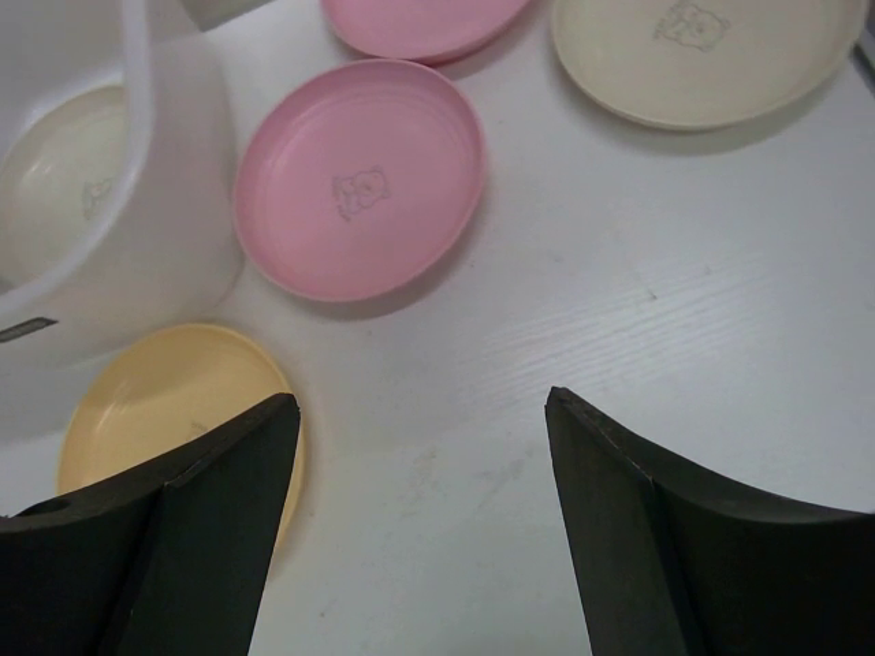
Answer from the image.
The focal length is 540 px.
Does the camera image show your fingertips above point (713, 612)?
Yep
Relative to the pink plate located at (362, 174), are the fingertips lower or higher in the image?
Lower
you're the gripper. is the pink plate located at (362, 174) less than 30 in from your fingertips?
Yep
